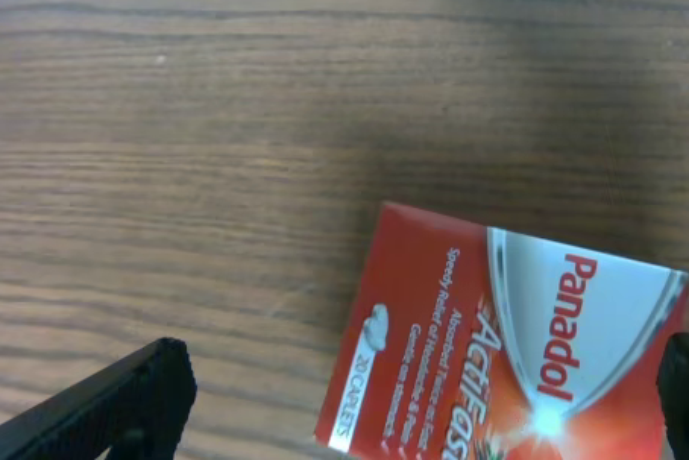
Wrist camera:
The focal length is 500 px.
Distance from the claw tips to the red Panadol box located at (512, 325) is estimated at 5 centimetres.
